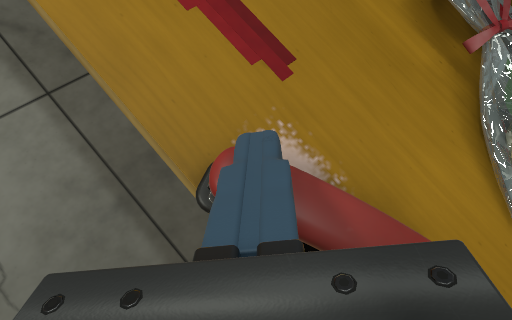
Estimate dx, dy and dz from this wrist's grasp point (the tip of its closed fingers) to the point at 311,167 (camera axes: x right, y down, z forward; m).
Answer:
(0.038, 0.008, 0.069)

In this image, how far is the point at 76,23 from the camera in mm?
218

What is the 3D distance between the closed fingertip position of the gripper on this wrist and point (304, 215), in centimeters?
3.8

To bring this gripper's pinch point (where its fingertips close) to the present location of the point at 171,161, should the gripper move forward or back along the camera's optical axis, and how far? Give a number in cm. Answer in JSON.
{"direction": "forward", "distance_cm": 5.1}

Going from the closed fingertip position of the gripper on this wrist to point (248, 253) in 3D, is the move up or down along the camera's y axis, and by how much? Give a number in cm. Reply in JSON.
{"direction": "down", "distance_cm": 2.8}

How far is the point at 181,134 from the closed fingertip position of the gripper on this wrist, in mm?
78

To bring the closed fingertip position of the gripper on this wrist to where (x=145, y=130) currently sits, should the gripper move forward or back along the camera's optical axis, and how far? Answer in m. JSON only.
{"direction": "forward", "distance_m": 0.053}

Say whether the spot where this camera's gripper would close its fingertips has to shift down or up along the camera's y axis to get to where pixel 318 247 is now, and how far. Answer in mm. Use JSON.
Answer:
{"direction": "down", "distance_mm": 49}

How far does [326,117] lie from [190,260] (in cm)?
75.7

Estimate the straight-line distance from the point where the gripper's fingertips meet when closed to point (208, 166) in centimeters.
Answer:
6.2

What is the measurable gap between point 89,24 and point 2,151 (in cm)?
88.0

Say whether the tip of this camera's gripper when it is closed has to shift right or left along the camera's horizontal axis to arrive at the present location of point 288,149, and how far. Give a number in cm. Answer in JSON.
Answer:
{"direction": "right", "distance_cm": 2.1}

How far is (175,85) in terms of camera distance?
8.65 inches

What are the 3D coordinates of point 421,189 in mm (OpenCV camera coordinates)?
(131, 23, 240)

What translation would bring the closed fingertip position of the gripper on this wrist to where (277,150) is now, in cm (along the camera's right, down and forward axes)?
(0.6, -0.2, -2.5)

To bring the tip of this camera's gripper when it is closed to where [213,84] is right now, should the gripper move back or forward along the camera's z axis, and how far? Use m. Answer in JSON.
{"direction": "forward", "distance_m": 0.074}

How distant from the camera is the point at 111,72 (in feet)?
0.693

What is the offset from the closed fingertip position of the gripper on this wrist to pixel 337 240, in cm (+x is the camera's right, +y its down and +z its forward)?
(4.0, 4.4, 0.4)

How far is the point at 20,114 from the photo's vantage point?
2.978 ft

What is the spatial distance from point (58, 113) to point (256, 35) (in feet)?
3.004
